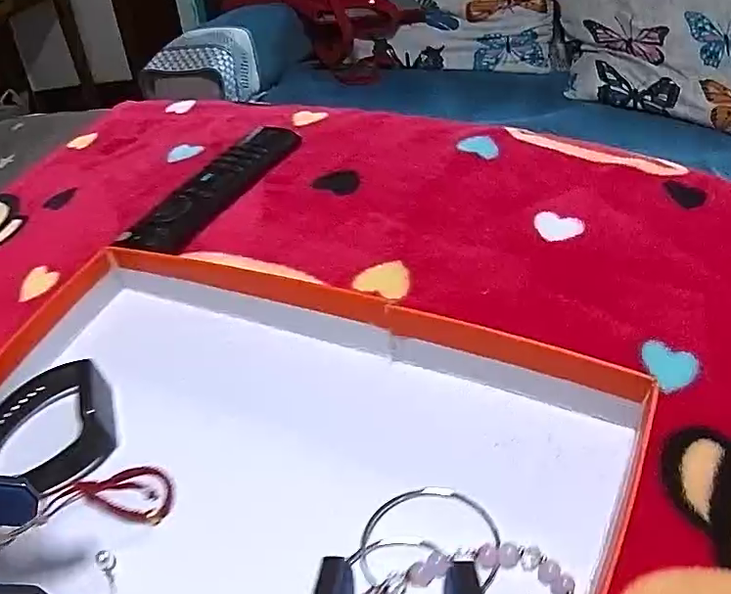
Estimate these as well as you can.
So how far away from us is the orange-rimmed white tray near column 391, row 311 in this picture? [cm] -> Approximately 25.6 cm.
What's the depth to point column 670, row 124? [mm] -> 1214 mm from the camera.
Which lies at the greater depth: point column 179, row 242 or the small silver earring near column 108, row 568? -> Point column 179, row 242 is further away.
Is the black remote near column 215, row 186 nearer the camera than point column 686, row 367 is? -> No
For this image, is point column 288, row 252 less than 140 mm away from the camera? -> No
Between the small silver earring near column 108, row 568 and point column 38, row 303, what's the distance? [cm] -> approx 20.6 cm
